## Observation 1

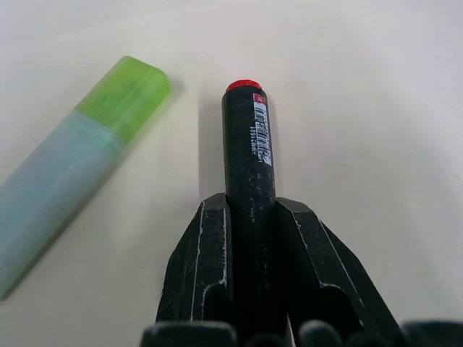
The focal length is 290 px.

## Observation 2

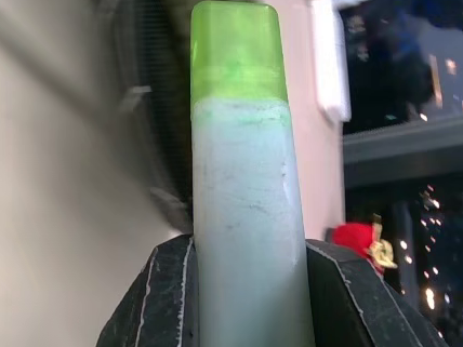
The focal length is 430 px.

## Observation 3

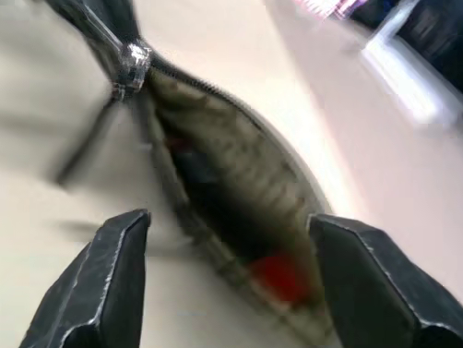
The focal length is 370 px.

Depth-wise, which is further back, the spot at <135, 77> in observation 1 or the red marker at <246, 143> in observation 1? spot at <135, 77> in observation 1
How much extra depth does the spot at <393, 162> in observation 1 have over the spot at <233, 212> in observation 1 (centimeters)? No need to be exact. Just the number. 3
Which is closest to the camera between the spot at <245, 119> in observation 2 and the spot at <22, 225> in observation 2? spot at <245, 119> in observation 2
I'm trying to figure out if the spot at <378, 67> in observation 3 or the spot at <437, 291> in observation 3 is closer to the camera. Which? spot at <437, 291> in observation 3
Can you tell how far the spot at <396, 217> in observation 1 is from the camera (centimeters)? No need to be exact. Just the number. 11
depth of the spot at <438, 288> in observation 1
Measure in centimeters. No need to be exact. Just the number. 10
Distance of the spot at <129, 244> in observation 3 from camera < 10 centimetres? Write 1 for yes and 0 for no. 1
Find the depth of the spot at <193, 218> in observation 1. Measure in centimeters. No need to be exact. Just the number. 8
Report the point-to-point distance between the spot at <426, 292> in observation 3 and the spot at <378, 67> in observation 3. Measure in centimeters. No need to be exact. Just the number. 73
